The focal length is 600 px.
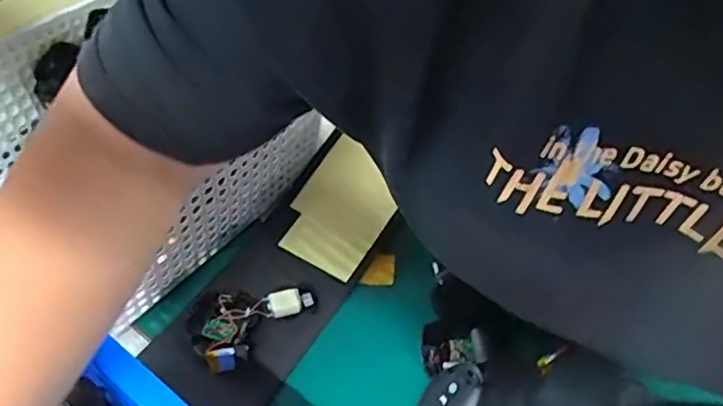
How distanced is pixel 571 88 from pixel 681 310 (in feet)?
0.414

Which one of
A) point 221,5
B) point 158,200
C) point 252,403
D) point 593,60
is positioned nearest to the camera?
point 593,60

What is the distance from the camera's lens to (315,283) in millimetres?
528

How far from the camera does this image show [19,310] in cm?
27.3

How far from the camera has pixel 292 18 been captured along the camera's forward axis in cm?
22.5

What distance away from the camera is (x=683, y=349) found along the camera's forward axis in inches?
11.45

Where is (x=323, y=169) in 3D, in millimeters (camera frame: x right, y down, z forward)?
(-37, -32, 583)

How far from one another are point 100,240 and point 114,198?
0.069ft

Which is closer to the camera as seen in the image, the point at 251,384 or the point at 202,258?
the point at 251,384

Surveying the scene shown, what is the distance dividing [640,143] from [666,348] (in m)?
0.125

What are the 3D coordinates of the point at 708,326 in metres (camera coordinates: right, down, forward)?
(0.154, 0.055, 0.268)

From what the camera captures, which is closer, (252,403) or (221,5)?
(221,5)

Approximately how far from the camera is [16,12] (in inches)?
22.09

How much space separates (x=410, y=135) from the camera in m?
0.270

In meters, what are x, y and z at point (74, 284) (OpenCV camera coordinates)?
(-0.136, 0.039, 0.285)

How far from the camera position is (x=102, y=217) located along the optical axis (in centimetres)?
28.4

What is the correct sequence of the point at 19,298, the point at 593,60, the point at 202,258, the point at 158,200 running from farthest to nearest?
the point at 202,258 → the point at 158,200 → the point at 19,298 → the point at 593,60

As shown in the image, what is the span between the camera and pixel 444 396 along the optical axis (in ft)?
1.384

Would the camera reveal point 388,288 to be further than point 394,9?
Yes

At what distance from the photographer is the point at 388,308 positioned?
0.531m

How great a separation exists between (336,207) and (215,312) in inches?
6.03

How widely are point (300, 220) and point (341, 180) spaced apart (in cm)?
5.6

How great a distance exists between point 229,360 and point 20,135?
32.2 centimetres
